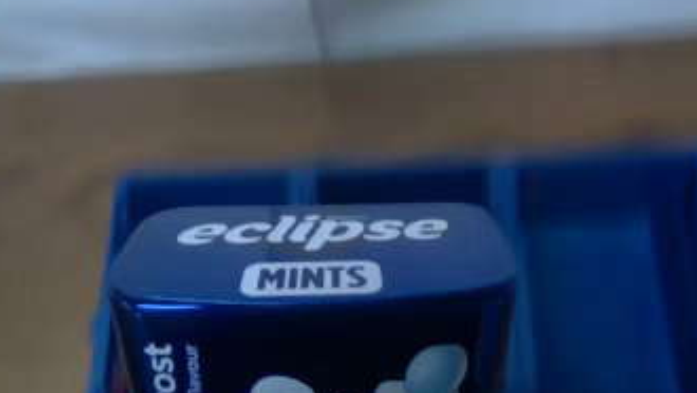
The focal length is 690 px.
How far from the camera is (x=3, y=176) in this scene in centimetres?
47.3

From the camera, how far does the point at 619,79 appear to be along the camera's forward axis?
1.484ft

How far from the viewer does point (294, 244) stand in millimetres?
69

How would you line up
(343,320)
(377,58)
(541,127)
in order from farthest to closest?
(377,58), (541,127), (343,320)

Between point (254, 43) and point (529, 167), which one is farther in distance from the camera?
point (254, 43)

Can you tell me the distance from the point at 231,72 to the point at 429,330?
17.61 inches

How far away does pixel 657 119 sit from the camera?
0.437m

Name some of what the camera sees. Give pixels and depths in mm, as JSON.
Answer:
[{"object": "dark blue box", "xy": [315, 383], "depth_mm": 62}]

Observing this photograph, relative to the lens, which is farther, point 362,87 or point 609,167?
point 362,87

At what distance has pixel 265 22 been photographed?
436mm

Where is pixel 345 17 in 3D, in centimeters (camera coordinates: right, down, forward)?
(-0.2, -11.0, 43.0)

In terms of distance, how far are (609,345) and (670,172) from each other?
0.100 metres

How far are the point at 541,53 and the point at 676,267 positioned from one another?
0.569ft

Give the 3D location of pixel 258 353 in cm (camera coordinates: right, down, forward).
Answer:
(-0.8, 1.4, 6.1)

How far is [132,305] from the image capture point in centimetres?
6.1

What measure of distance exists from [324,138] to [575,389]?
0.711 ft

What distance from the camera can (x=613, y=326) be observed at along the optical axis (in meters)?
0.380

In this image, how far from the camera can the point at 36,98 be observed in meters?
0.498
